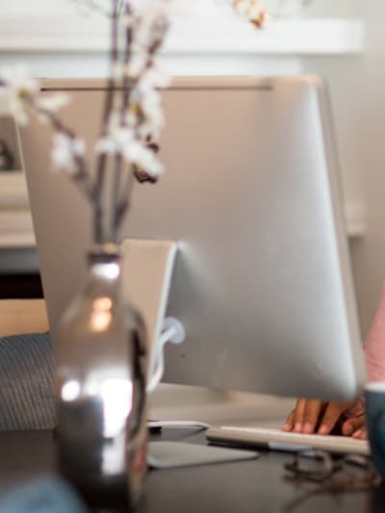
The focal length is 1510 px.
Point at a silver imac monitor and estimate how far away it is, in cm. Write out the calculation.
Pixel: (226, 232)
Endpoints: (88, 79), (362, 382)
Size in the image = sqrt((362 - 88)^2 + (382 - 79)^2) = 409 px
True size: about 49.1 cm
Distance = focal length * true size / size in the image = 1510 * 49.1 / 409 = 181.3 cm
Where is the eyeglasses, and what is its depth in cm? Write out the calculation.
Pixel: (332, 472)
Endpoints: (284, 466), (380, 477)
Size in the image = sqrt((380 - 284)^2 + (477 - 466)^2) = 97 px
True size: about 11.9 cm
Distance = focal length * true size / size in the image = 1510 * 11.9 / 97 = 185.2 cm
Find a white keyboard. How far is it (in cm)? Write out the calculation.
Pixel: (285, 439)
Endpoints: (206, 433), (368, 447)
Size in the image = sqrt((368 - 206)^2 + (447 - 433)^2) = 163 px
True size: about 21.6 cm
Distance = focal length * true size / size in the image = 1510 * 21.6 / 163 = 200.1 cm
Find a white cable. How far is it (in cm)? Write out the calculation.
Pixel: (159, 358)
Endpoints: (149, 391), (176, 319)
Size in the image = sqrt((176 - 149)^2 + (391 - 319)^2) = 77 px
True size: about 9.7 cm
Distance = focal length * true size / size in the image = 1510 * 9.7 / 77 = 190.2 cm
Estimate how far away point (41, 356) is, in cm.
249.1
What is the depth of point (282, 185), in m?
1.772
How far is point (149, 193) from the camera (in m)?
1.894
